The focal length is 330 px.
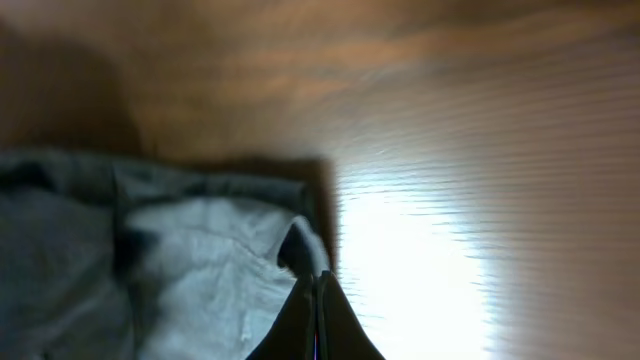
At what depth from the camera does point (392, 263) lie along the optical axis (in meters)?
0.202

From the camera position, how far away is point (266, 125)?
0.203m

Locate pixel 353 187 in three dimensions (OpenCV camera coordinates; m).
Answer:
(0.022, 0.005, 0.195)

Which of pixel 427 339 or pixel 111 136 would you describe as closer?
pixel 427 339

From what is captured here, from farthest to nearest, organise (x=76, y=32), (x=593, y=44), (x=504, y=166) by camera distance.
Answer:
1. (x=76, y=32)
2. (x=504, y=166)
3. (x=593, y=44)

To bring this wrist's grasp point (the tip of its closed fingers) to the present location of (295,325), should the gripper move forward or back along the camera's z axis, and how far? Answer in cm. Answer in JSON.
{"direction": "back", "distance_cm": 3.1}

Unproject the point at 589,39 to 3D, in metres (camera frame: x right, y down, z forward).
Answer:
(0.115, -0.059, 0.136)

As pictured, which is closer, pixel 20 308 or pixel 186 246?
pixel 20 308

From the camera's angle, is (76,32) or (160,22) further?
(76,32)

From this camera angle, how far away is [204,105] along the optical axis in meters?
0.214

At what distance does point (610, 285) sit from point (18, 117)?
44.5 centimetres

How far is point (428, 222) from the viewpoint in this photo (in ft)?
0.608

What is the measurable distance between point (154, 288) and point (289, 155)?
0.530 ft

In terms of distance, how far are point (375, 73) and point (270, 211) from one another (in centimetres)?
9.9

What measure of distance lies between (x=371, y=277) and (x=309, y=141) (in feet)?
0.316

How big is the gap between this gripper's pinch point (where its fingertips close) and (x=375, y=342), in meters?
0.158

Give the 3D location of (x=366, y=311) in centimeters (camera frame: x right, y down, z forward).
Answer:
(3.4, 9.0, 22.0)

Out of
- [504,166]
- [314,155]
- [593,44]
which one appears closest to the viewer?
[593,44]

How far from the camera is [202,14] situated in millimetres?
194

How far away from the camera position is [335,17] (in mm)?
168

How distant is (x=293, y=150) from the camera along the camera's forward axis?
201mm

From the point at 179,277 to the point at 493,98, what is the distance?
242 mm

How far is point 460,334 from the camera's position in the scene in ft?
0.659

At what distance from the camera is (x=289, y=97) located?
0.191 metres

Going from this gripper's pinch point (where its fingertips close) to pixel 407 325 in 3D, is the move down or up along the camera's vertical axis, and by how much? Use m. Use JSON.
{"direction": "down", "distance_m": 0.062}

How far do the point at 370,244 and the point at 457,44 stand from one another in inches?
4.75

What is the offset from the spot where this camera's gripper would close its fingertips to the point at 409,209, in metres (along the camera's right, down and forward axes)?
(0.053, -0.017, 0.092)
